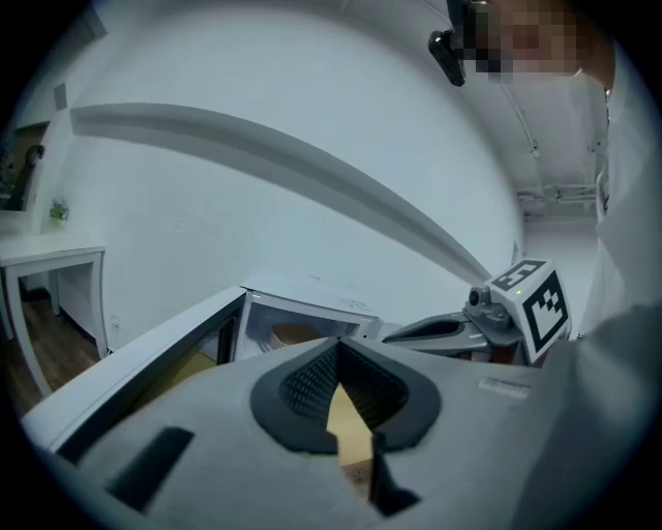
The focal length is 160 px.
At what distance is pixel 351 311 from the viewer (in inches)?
15.80

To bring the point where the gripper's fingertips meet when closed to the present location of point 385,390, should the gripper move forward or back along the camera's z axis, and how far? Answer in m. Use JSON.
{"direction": "back", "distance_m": 0.050}

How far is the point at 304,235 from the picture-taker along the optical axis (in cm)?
72.3

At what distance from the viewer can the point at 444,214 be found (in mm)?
803

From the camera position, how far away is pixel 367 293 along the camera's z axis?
874 mm

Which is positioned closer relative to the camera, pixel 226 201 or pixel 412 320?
pixel 226 201

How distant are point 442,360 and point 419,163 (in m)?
0.969

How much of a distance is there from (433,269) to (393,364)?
1.213m

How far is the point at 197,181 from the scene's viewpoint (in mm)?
529

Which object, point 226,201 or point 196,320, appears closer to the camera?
point 196,320

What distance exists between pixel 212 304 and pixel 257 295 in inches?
4.76

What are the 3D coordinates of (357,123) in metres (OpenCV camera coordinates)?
(0.111, -0.642, 0.570)

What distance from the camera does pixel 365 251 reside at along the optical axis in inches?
32.91

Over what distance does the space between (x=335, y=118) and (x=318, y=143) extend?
0.169 m

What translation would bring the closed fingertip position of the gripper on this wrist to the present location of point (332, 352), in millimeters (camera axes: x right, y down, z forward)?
(-8, 4, -18)

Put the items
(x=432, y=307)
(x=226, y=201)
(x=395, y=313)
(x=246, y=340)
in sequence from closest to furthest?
1. (x=246, y=340)
2. (x=226, y=201)
3. (x=395, y=313)
4. (x=432, y=307)

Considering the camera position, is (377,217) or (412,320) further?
(412,320)

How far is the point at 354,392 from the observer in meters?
0.082

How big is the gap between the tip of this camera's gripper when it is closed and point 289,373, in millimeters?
57

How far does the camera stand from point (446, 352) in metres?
0.109

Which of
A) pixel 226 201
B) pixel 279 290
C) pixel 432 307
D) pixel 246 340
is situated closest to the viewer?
pixel 279 290

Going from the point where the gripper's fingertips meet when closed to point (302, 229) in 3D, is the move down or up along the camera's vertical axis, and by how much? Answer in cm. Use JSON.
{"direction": "up", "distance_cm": 21.5}

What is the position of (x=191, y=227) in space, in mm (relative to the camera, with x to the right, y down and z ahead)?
(-631, -163, 549)

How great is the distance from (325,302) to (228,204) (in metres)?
0.611

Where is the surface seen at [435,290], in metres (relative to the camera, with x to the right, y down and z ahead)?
(0.802, 0.210, 1.082)

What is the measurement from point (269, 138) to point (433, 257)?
122.5 centimetres

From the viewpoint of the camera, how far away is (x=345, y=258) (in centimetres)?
80.4
